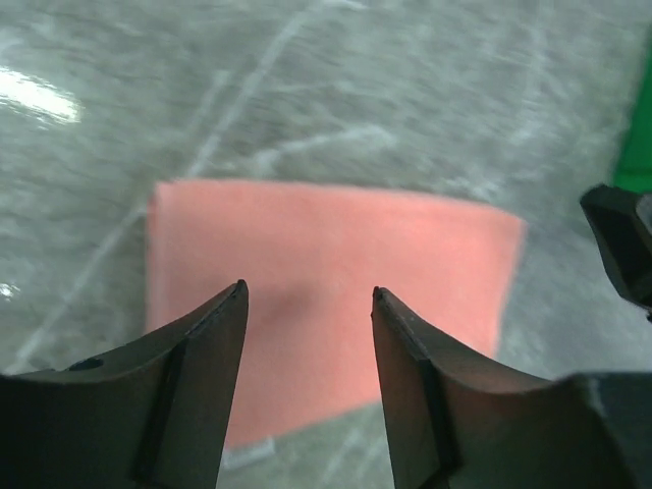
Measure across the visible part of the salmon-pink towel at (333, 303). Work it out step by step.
Actual size ≈ 13.3 cm
Endpoints: (332, 415), (336, 187)
Size in the image = √((336 − 332)² + (415 − 187)²) = 228 px
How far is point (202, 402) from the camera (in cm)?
9.8
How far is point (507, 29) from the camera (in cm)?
29.9
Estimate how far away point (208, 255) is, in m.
0.18
